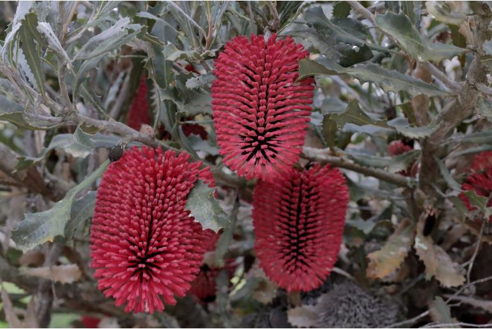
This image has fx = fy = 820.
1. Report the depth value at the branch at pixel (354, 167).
approximately 60.7cm
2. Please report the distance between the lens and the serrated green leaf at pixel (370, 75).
approximately 51.9cm
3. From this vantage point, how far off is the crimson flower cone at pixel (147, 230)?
approximately 50.1cm
